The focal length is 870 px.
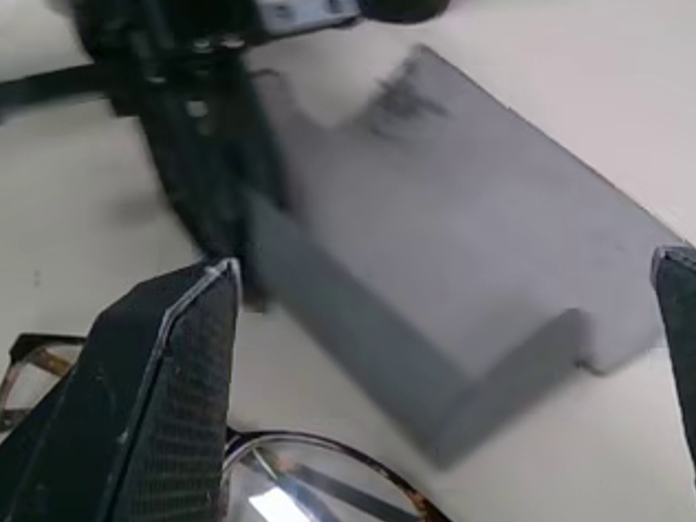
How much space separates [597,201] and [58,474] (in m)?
0.27

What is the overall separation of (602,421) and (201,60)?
5.90 inches

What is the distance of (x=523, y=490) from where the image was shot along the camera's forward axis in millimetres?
219

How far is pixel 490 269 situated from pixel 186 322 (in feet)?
0.68

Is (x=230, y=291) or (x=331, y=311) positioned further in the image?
(x=331, y=311)

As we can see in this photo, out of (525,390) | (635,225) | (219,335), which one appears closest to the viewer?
(219,335)

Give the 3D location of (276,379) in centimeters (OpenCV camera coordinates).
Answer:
(-2.0, 3.3, 24.2)

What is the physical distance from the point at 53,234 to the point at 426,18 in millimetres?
223

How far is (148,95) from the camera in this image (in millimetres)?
245

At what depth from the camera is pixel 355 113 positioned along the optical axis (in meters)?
0.35

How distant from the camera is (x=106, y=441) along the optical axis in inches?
2.60

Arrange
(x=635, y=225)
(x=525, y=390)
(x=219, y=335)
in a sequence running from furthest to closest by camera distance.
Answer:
(x=635, y=225)
(x=525, y=390)
(x=219, y=335)

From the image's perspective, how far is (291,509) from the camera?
212 mm

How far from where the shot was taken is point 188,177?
0.25 meters

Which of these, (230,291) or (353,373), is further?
(353,373)

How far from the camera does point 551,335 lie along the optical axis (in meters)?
0.23

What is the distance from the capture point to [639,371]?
24.9 centimetres

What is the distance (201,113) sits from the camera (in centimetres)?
24.9

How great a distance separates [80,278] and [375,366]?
3.86 inches

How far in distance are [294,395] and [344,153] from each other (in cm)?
11.2

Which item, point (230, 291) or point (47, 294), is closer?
point (230, 291)

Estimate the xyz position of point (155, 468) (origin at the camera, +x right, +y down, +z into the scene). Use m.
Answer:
(-0.015, 0.016, 0.070)

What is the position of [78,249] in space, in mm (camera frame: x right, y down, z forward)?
(-86, -4, 278)
